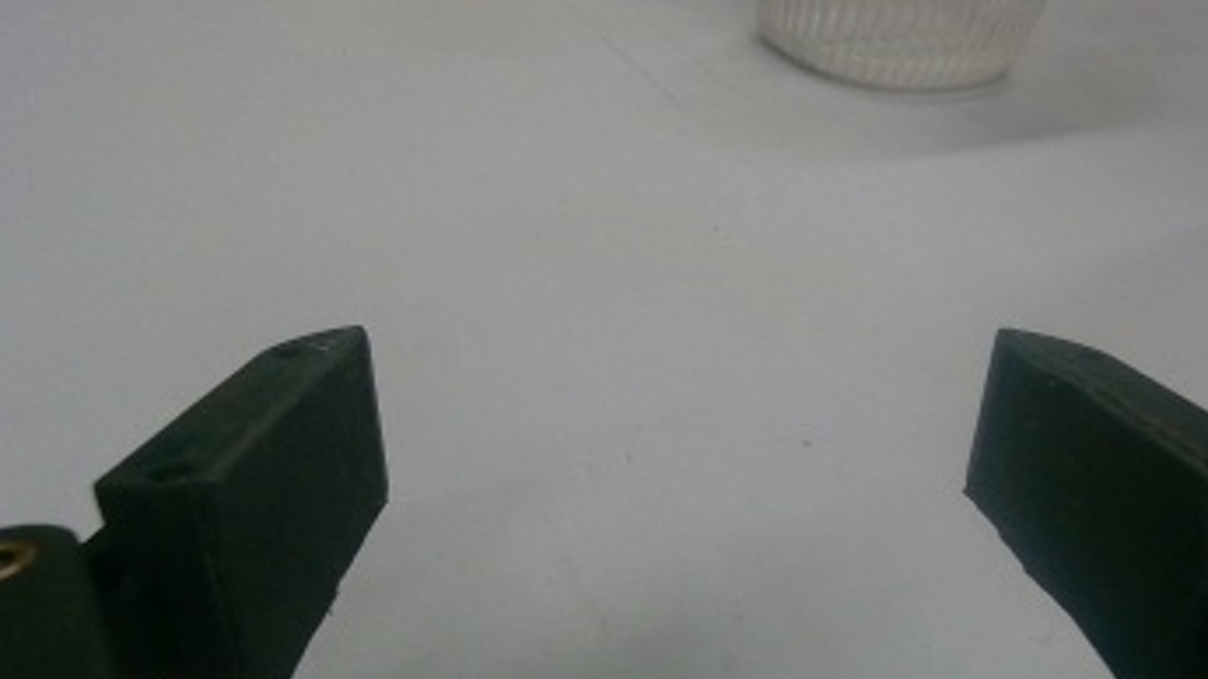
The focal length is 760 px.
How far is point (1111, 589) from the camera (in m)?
0.080
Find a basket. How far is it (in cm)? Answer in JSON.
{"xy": [898, 40], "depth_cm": 30.3}
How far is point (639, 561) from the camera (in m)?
0.148
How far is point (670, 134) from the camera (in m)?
0.273
